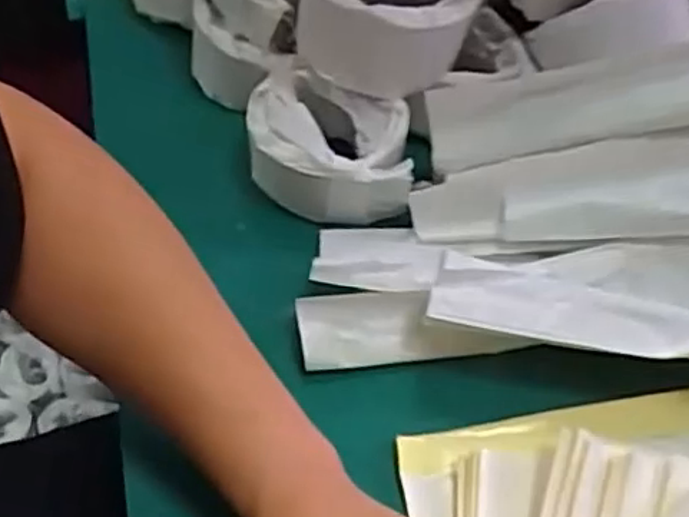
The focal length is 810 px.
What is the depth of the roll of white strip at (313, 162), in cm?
48.4
